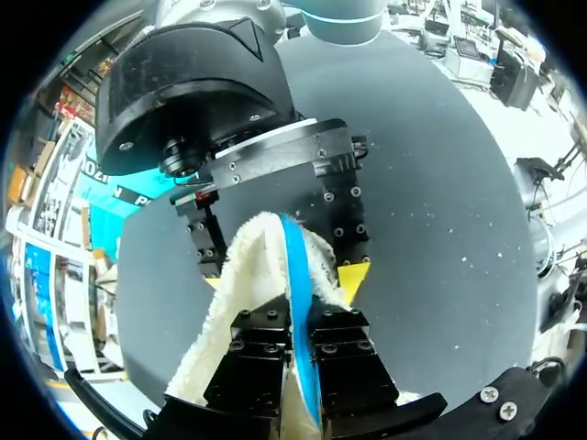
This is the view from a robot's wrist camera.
Guess how far the surface at x=366, y=72 is from the lens. Roughly is fine.
20 cm
Which is closest to the camera between the surface at x=303, y=88 and the surface at x=249, y=237?
the surface at x=249, y=237
Tell me the distance from the viewpoint to the surface at x=449, y=123. Roughly is fine.
15 cm
Could you tell me how far apart the surface at x=449, y=123 and the surface at x=366, y=72 really are? Roughly is fine.
14 cm
does the surface at x=249, y=173 exceed 20 cm in distance from the camera
Answer yes or no.
no
